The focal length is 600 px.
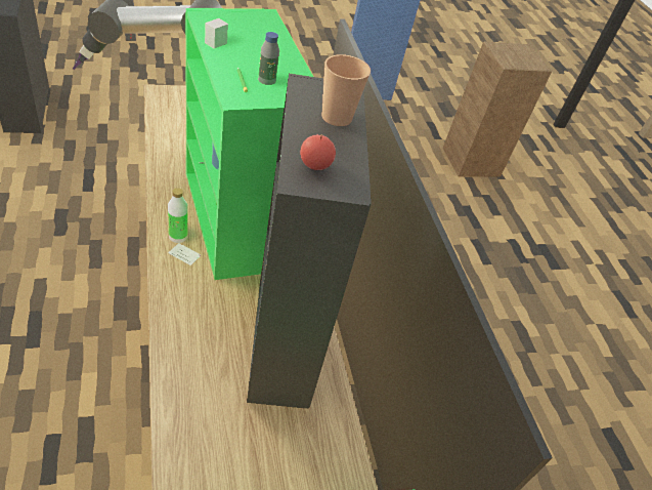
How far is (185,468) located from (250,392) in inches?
9.29

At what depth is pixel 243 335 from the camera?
1673mm

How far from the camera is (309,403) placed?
5.011ft

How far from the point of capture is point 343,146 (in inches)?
45.78

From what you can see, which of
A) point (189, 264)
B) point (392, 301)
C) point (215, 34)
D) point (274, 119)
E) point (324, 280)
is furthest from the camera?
point (392, 301)

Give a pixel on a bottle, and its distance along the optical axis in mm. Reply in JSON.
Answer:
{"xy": [269, 59], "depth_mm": 1442}

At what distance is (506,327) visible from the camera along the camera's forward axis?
2.758 m

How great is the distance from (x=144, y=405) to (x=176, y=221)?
2.578ft

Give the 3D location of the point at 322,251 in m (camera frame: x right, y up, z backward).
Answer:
(-0.006, -0.013, -1.133)

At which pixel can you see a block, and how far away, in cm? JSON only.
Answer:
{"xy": [216, 33], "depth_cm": 154.2}

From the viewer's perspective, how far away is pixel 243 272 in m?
1.813

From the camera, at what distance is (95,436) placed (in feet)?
6.776

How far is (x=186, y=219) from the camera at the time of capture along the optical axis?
1.837 meters

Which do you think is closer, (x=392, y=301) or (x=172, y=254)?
(x=172, y=254)

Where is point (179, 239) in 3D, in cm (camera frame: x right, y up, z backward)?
(-45.9, 1.8, -186.9)

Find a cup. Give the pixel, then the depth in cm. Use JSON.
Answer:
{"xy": [343, 88], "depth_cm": 113.7}

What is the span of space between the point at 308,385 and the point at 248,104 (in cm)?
69.5

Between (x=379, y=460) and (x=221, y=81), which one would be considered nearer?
(x=221, y=81)

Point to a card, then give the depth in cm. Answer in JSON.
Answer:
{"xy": [184, 254], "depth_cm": 184.7}

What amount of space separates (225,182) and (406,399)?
0.894 metres

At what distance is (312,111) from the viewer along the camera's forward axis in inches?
48.40
